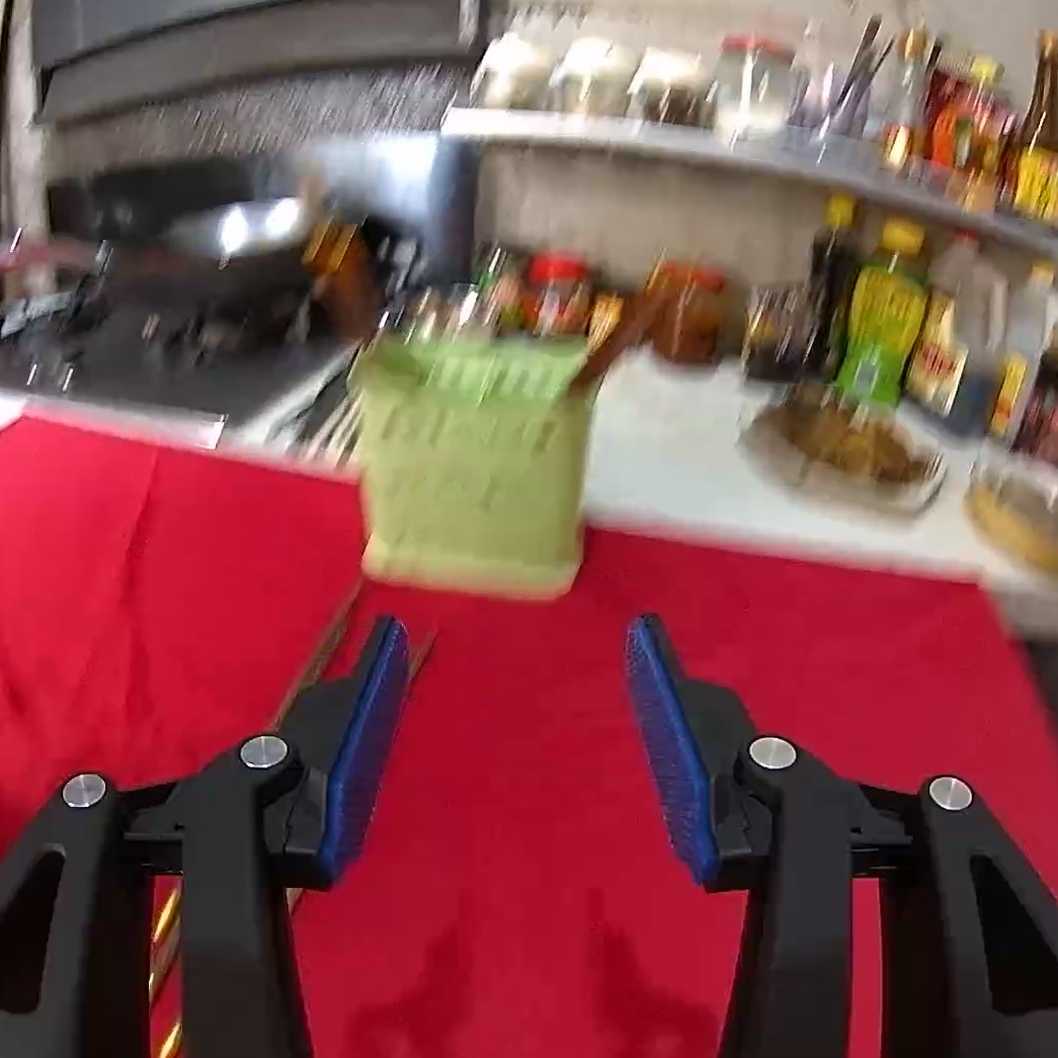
Measure the width of the green basket seen at (475, 437) from the image. In inches, please. Roughly is fine. Leave out the unit. Answer: 5
Give me the range from the camera to the red cloth seen at (114, 606). In inches, please. Roughly is fine. Leave out the unit. Answer: 14
From the red cloth seen at (114, 606), how far is the green basket seen at (475, 437)? In inches, please. Roughly is fine. Leave out the unit. Answer: 10
